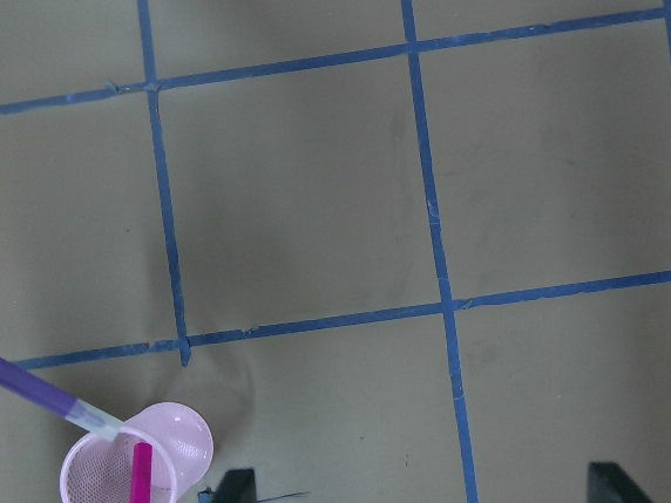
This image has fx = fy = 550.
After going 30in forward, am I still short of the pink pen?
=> No
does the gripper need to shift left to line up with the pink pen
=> Yes
